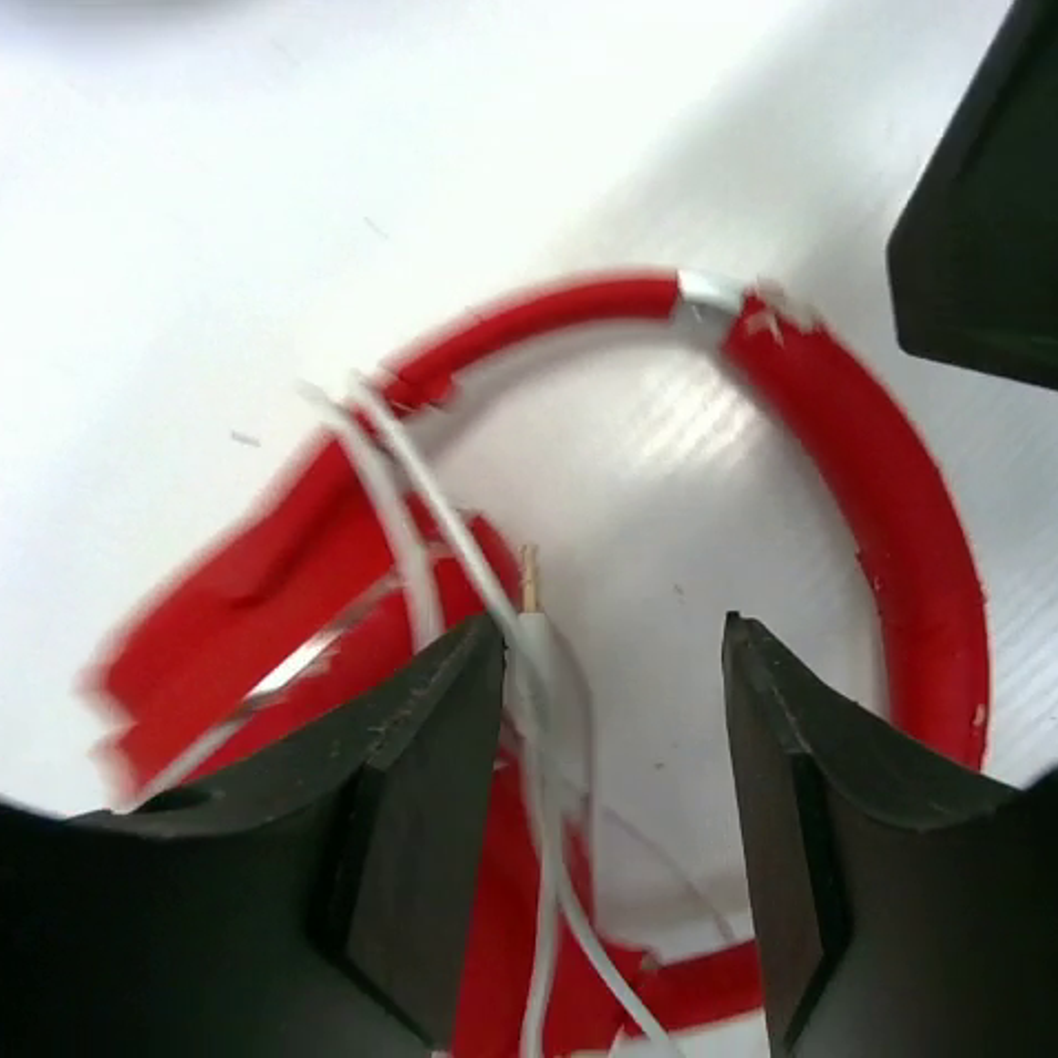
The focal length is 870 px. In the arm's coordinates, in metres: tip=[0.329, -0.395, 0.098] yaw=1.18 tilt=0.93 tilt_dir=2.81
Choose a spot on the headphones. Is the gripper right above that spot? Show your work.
Headphones: at (291, 583)
Spot straight below the gripper: (646, 614)
Offset right in the picture ≈ -0.067 m
Offset up in the picture ≈ 0.009 m
Picture right, in the arm's axes = (cos(yaw), sin(yaw)) = (cos(1.18), sin(1.18)) = (0.381, 0.925)
Picture up, in the arm's axes = (-sin(yaw), cos(yaw)) = (-0.925, 0.381)
Move = offset right × picture right + offset up × picture up = -0.067 × (0.381, 0.925) + 0.009 × (-0.925, 0.381) = (-0.034, -0.059) m
Target = tip + move = (0.329, -0.395) + (-0.034, -0.059) = (0.295, -0.454) m
Length of the move = √((-0.034)² + (-0.059)²) = 0.068 m
Lined up (within 0.02 m)? 0.068 ≥ 0.02, so no
